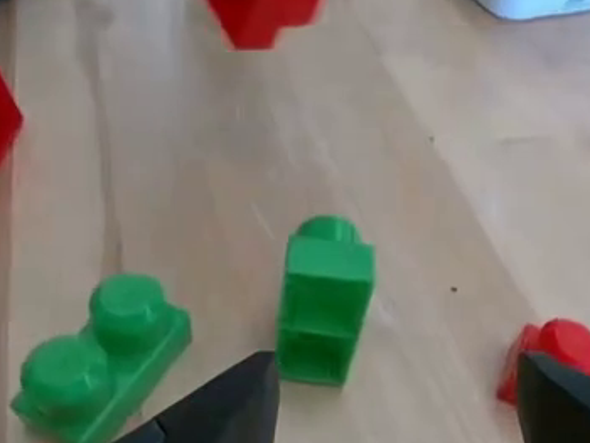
Which half of the picture would contain the green brick at (93, 373), left or right, after a flip that keeps the top and bottom edges where they are? Right
If a pointer moved straight across the picture from left to right, would it pass the large green block at (329, 277) before the green brick at (93, 373)? No
